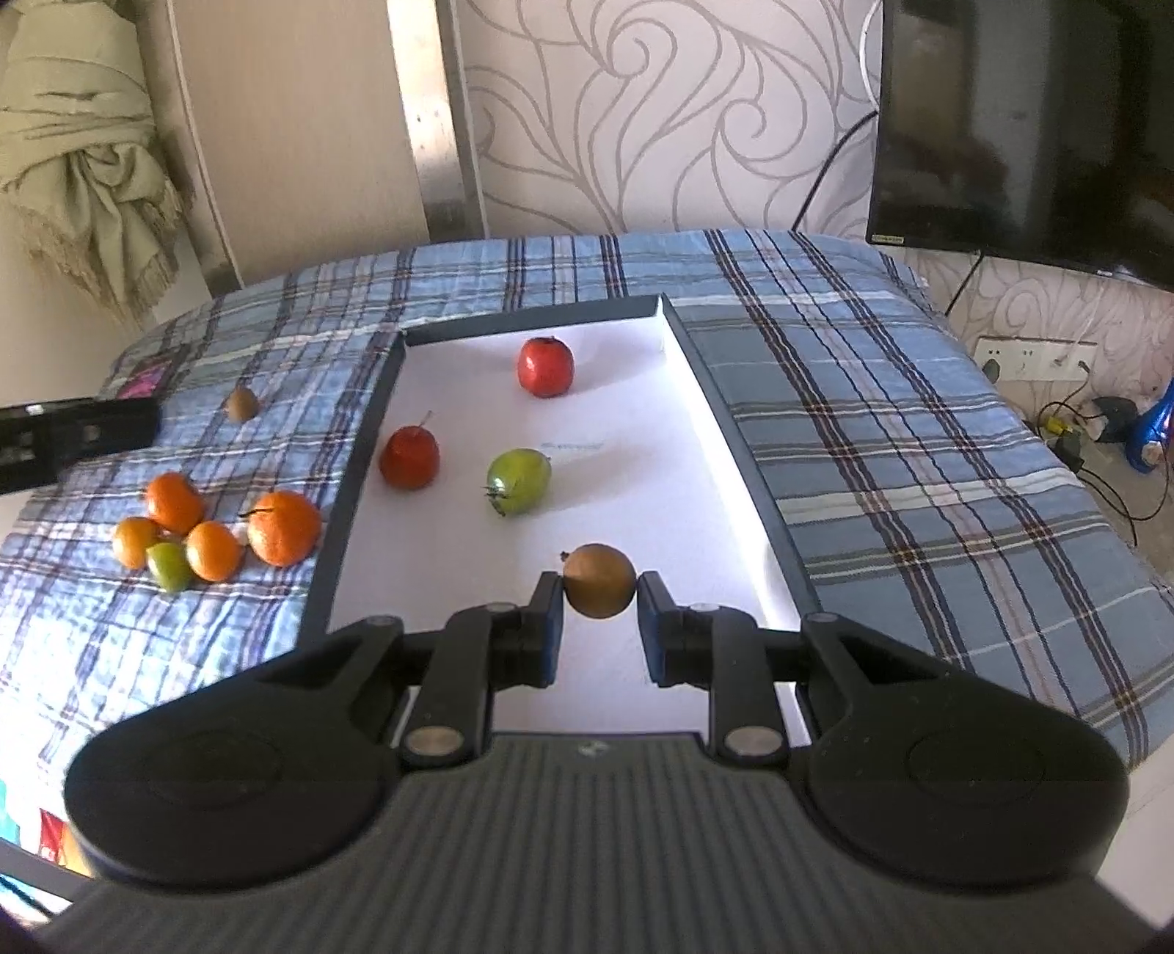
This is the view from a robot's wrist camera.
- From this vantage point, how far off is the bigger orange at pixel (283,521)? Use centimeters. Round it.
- Around 23 cm.
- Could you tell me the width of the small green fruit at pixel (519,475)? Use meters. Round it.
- Around 0.03 m.
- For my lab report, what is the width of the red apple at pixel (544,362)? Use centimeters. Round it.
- Around 3 cm.
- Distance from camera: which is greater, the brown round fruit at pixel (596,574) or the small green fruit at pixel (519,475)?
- The small green fruit.
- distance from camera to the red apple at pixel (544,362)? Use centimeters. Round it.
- Around 31 cm.
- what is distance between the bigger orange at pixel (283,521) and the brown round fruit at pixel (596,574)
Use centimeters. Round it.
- Around 18 cm.
